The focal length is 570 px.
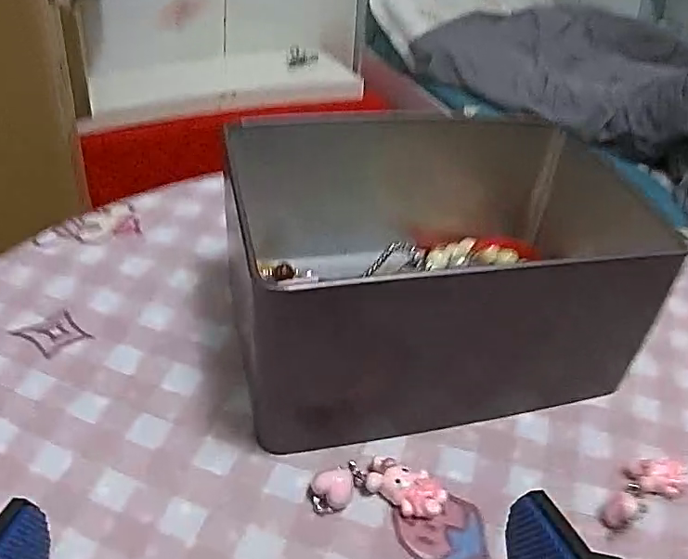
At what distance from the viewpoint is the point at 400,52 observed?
1362 mm

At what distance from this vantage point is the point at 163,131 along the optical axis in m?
1.163

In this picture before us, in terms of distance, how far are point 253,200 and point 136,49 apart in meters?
1.374

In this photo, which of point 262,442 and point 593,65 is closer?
point 262,442

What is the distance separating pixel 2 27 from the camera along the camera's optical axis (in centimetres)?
61.4

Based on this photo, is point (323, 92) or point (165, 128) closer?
point (165, 128)

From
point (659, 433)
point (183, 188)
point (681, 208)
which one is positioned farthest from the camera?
point (681, 208)

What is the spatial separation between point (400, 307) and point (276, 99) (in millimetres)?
1215

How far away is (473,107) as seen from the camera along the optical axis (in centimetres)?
118.6

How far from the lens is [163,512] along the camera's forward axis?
15.2 cm

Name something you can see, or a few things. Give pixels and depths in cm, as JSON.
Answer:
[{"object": "grey metal box", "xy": [447, 315], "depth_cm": 15.1}, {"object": "round pink-checked table", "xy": [136, 473], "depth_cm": 16.1}]

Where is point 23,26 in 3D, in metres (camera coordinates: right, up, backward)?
(-0.411, 0.352, -0.628)

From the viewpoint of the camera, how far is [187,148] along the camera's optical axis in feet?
3.971

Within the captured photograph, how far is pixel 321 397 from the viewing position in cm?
16.1

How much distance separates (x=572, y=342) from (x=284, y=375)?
3.66 inches

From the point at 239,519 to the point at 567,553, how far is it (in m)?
0.100

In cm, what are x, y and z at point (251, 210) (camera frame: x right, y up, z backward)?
(-3.5, 2.7, -22.0)

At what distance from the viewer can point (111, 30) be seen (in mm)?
1297
